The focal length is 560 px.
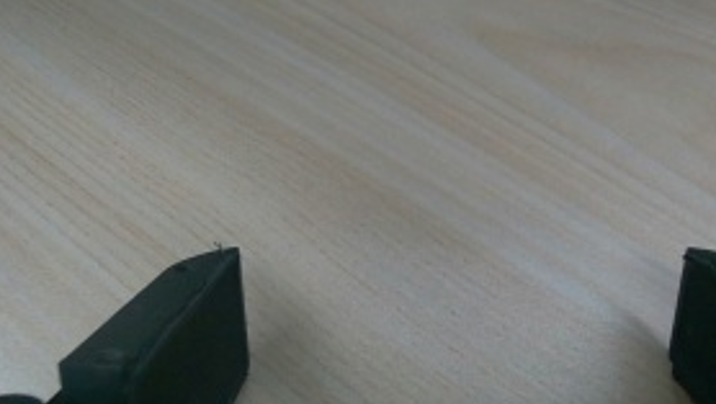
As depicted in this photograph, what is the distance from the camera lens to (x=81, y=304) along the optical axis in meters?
0.114

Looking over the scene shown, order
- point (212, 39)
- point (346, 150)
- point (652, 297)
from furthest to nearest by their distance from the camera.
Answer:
1. point (212, 39)
2. point (346, 150)
3. point (652, 297)

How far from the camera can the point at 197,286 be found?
0.076 meters

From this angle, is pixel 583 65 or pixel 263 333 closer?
pixel 263 333

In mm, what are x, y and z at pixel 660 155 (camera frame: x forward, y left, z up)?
(121, -68, 11)

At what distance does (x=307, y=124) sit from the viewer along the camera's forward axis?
13.4 centimetres

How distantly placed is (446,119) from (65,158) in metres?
0.088

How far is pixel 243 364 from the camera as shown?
99 mm

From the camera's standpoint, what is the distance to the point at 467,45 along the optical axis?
14.5cm

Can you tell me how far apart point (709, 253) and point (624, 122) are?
0.056 meters

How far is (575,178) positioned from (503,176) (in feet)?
0.052

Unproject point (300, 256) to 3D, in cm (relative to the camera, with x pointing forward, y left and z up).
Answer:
(11.5, 1.1, -1.1)

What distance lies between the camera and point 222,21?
0.157m

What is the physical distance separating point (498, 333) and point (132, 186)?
0.279 ft

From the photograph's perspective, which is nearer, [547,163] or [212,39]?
[547,163]

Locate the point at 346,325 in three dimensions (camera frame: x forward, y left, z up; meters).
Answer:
(0.106, 0.002, -0.024)

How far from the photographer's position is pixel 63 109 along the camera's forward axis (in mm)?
143

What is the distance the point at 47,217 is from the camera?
0.414ft

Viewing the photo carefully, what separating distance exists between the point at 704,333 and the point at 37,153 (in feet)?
0.462

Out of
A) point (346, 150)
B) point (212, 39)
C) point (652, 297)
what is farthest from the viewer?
point (212, 39)

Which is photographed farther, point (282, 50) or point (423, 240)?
point (282, 50)

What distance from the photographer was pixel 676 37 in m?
0.141

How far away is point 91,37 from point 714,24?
0.539 feet
